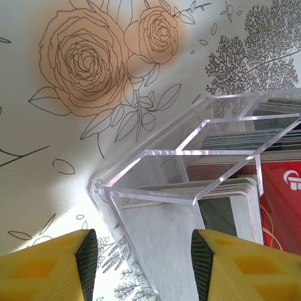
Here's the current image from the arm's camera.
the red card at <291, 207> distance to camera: 11 centimetres.
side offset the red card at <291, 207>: Right by 7 centimetres.
